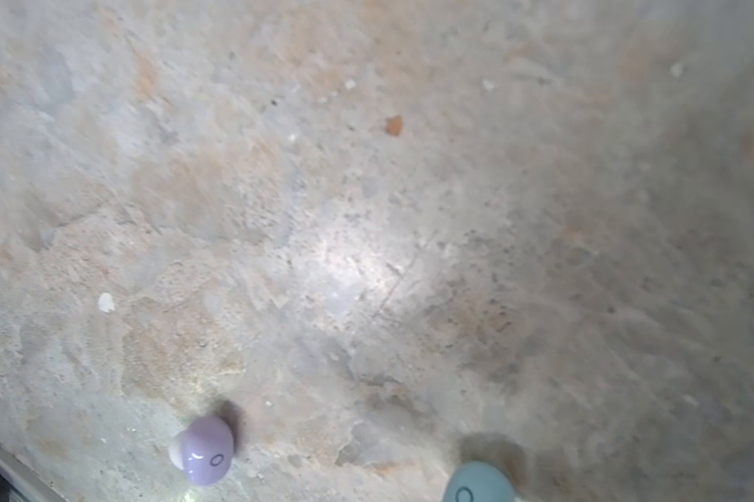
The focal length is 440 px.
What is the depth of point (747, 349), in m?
0.08
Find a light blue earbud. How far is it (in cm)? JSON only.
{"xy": [478, 500], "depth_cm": 9.7}
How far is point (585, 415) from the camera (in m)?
0.09
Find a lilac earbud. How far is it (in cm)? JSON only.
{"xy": [200, 451], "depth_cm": 13.3}
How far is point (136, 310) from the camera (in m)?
0.14
